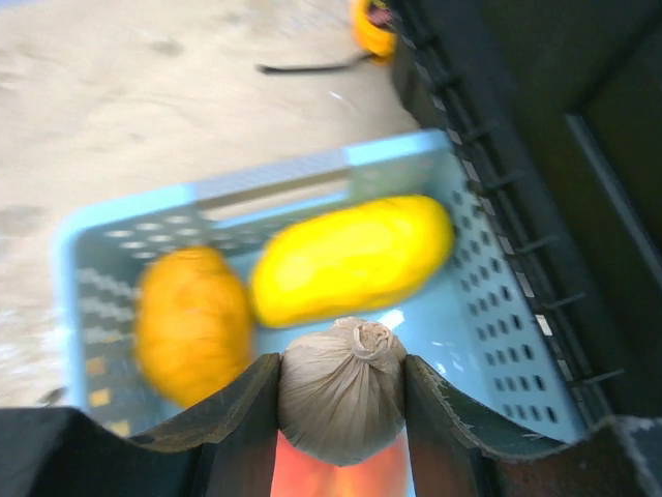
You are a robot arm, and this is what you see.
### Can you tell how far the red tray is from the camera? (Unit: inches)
not visible

